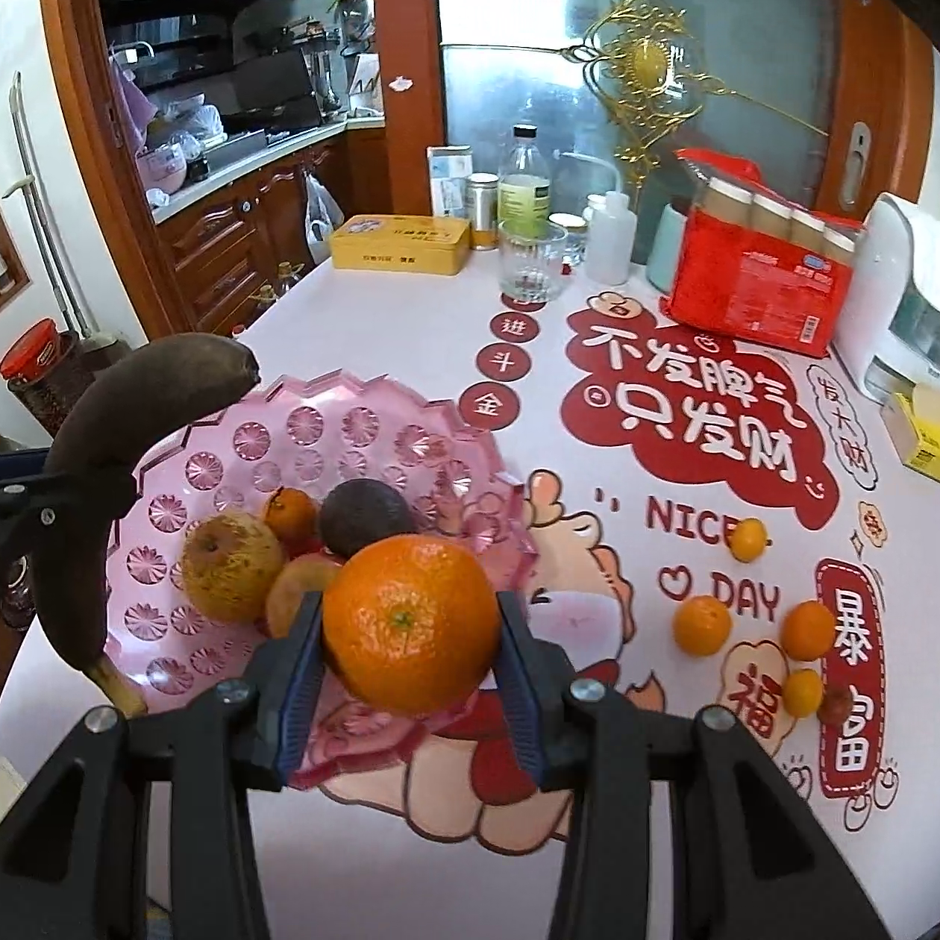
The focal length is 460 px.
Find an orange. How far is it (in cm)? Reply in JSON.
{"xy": [412, 624], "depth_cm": 9.4}
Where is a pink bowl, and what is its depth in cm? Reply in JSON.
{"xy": [330, 430], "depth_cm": 33.7}
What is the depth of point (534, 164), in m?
0.478
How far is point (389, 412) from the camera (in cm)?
32.4
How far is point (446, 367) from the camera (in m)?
0.436
